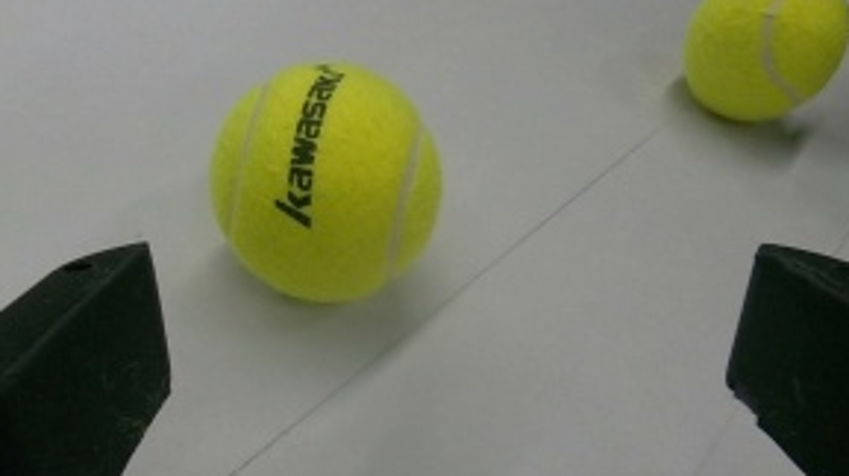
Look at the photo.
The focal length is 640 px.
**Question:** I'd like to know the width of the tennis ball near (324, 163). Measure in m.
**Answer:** 0.060 m

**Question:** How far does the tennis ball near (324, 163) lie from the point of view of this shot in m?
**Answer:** 0.154 m

